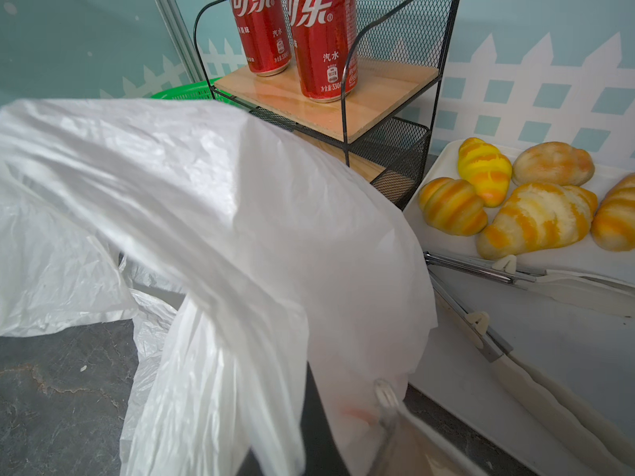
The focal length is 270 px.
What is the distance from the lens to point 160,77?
0.652 m

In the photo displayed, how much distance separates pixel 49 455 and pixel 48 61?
2.084ft

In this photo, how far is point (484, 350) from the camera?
0.861 ft

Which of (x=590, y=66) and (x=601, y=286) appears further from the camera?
(x=590, y=66)

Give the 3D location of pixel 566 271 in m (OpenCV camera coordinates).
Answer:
(0.245, 0.030, 0.289)

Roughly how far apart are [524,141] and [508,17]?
164 mm

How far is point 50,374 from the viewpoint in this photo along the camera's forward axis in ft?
1.077

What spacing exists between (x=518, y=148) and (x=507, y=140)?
0.021 m

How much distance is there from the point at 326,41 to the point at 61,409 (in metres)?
0.487

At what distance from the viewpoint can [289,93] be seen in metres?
0.328

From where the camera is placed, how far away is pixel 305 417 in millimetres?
69

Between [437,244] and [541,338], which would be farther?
[437,244]

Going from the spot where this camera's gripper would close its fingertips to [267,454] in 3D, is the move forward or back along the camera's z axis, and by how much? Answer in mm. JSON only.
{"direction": "back", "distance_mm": 37}

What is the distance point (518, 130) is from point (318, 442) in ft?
1.666

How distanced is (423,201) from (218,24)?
0.594 m

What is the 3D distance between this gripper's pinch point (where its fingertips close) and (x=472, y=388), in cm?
23.8

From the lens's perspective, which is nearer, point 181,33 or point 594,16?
point 594,16

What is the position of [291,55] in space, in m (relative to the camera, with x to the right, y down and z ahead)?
(-0.039, -0.249, 0.377)

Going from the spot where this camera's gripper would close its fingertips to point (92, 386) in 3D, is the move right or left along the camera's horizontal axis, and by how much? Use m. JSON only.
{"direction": "left", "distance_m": 0.270}

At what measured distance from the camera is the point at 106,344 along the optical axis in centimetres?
34.3

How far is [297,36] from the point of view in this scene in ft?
0.829

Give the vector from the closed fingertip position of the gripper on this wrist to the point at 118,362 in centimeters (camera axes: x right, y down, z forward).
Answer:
(-24.6, 10.3, 23.0)

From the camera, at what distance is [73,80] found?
51.2 centimetres

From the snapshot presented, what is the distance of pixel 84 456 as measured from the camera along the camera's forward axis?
0.886ft

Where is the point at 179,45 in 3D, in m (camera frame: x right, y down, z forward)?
(-0.364, -0.477, 0.654)

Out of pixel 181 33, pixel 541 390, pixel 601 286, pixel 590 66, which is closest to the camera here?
pixel 541 390

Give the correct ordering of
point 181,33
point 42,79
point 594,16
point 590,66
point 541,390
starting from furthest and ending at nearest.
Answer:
point 181,33, point 42,79, point 590,66, point 594,16, point 541,390
